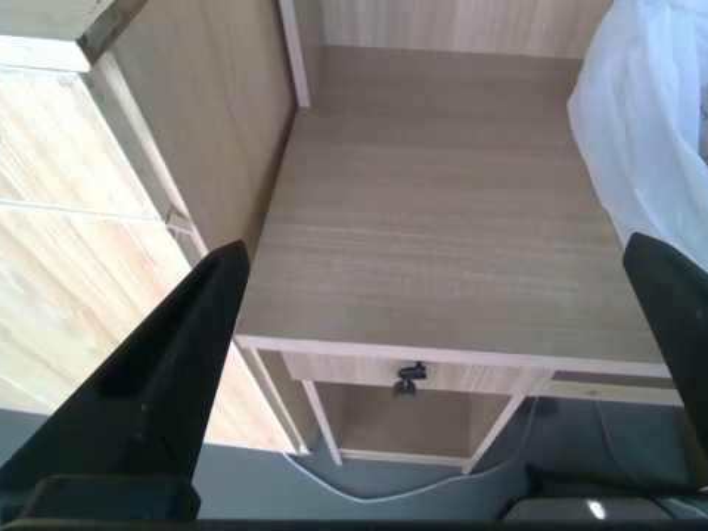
The counter at <404, 310> lies at a distance from the spot at <379, 407> of about 57.4 centimeters.
A straight line from the spot at <561, 248> to the bag at <685, 161> would be 14.2 centimeters long.
Of the two, the counter at <404, 310> and the spot at <379, 407>, the farther is the spot at <379, 407>.
Given the spot at <384, 453> and the bag at <685, 161>, the farther one from the lens is the spot at <384, 453>.
